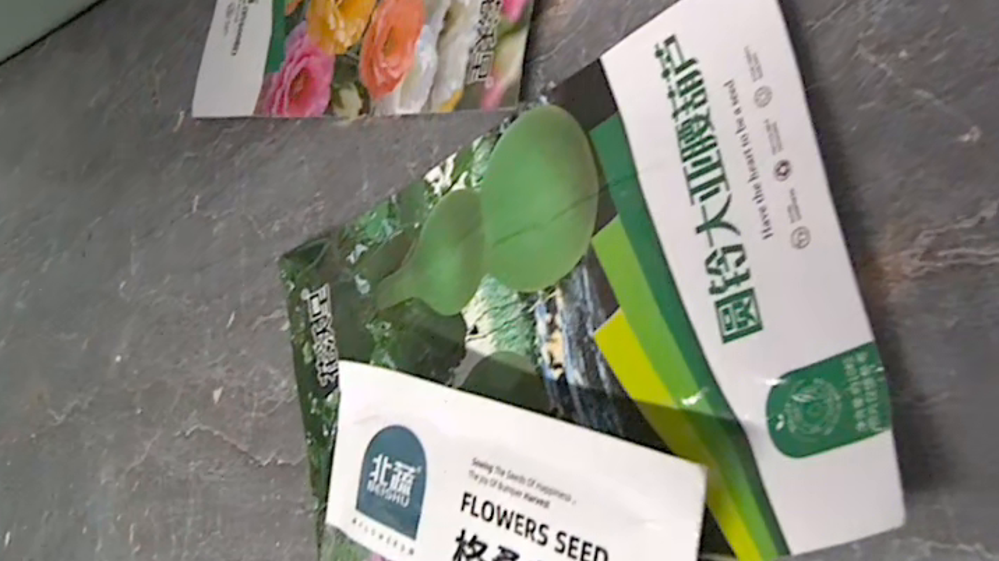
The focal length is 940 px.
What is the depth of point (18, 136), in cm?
48.7
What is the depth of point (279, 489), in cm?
28.9
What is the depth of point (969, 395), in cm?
16.6
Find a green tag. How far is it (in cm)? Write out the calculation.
Location: (832, 404)
Edge pixels: (768, 424), (886, 385)
Apparent size = sqrt((886 - 768)^2 + (424 - 385)^2) = 124 px
Physical size ≈ 2.4 cm
Distance from the camera = focal length * physical size / apparent size = 940 * 2.4 / 124 = 18.2 cm
